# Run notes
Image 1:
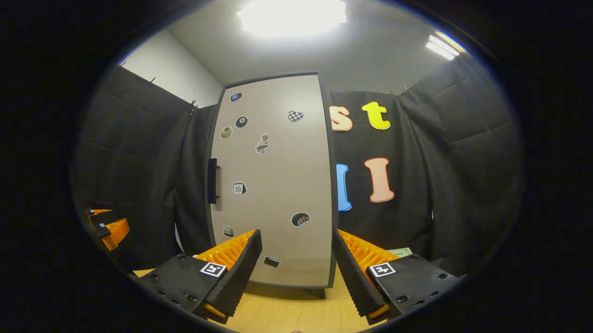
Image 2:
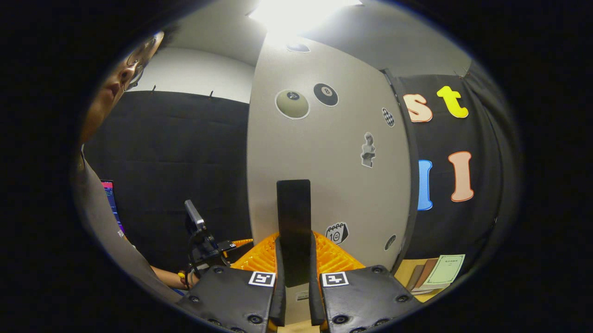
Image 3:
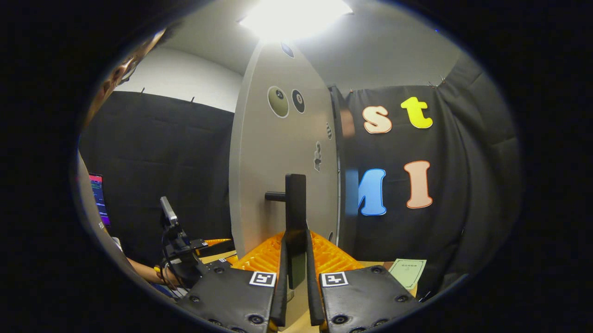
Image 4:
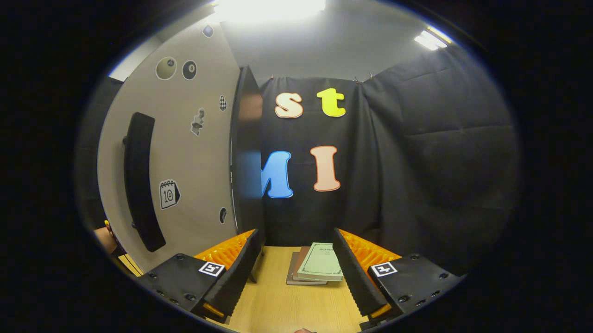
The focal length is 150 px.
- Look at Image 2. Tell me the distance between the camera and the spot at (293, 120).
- 17.0 cm
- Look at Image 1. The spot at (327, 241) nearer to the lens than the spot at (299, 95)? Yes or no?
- yes
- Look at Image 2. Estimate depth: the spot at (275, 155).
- 15.6 cm
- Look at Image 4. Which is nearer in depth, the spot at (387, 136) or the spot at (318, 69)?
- the spot at (387, 136)
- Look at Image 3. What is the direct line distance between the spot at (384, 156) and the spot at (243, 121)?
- 80.5 cm
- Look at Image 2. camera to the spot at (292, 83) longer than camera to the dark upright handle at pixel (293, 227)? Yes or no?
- yes
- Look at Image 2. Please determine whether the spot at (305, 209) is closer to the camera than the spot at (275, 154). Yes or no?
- yes
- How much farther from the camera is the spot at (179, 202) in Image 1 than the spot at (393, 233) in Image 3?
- 25.8 cm
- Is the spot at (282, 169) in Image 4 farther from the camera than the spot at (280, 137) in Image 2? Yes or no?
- yes
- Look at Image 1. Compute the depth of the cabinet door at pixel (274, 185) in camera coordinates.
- 37.2 cm
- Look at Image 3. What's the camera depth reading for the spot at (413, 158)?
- 60.6 cm
